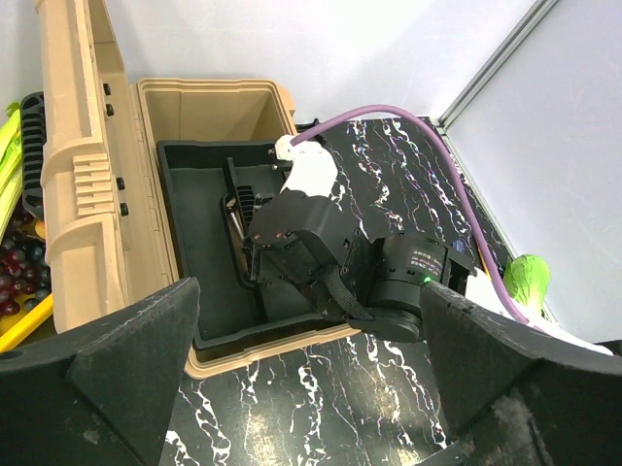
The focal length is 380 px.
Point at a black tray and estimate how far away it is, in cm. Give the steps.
Location: (204, 174)
Opposite edges: (207, 143), (262, 342)
Size in pixels = √((262 − 207)² + (342 − 143)²) = 206 px
Physical size ≈ 28.4 cm
Distance from the camera = focal length × physical size / size in pixels = 380 × 28.4 / 206 = 52.4 cm
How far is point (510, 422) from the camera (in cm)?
7.9
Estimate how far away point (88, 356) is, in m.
0.078
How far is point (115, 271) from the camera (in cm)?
19.2
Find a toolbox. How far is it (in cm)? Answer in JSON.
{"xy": [113, 232], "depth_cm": 20.3}
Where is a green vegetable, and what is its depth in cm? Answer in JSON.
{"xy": [528, 272], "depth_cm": 76.6}
